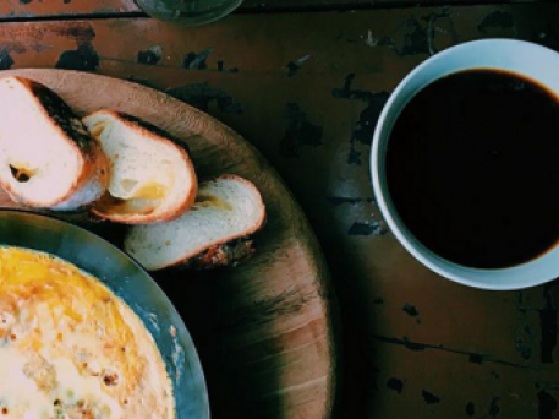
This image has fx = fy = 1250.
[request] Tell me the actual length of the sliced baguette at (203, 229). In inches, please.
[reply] 2.5in.
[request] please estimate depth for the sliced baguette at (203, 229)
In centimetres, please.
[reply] 57.4cm.
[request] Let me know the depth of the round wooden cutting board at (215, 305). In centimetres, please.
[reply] 58.9cm.
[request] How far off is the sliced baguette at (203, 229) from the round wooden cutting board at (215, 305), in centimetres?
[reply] 3.9cm.
